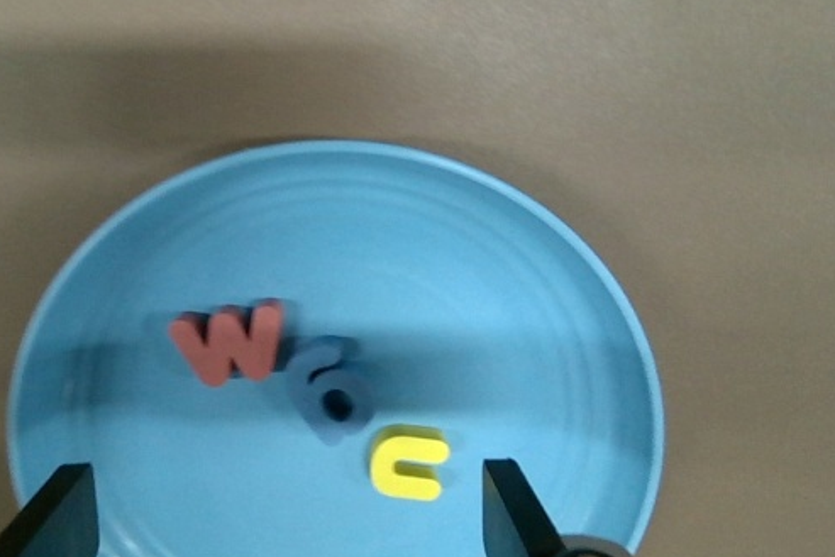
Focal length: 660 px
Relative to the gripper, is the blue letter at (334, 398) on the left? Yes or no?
No.
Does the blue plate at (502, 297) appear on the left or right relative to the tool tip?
Right.
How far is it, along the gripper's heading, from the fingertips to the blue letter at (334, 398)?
~46mm.
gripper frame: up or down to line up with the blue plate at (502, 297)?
Up.
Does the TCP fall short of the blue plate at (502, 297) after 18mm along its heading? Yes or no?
Yes.
